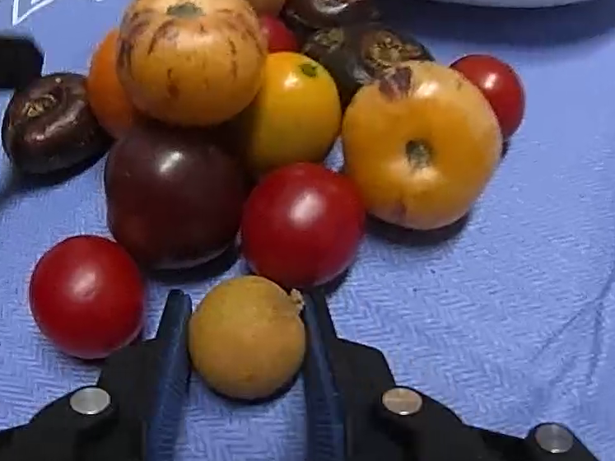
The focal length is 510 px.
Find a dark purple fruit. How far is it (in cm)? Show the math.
Location: (175, 193)
Edge pixels: (104, 188), (241, 211)
Apparent size = √((241 - 104)² + (211 - 188)²) = 139 px
True size ≈ 3.6 cm
Distance = focal length · true size / apparent size = 510 · 3.6 / 139 = 13.2 cm
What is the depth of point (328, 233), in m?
0.12
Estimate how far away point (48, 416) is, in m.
0.07
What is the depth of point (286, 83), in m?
0.13
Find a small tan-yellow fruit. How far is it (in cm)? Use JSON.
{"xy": [248, 337], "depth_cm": 10.5}
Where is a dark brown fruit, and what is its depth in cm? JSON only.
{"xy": [54, 123], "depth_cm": 16.2}
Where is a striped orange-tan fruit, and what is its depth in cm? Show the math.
Location: (192, 52)
Edge pixels: (117, 48), (266, 57)
Apparent size = √((266 - 117)² + (57 - 48)²) = 149 px
True size ≈ 3.5 cm
Distance = focal length · true size / apparent size = 510 · 3.5 / 149 = 12.0 cm
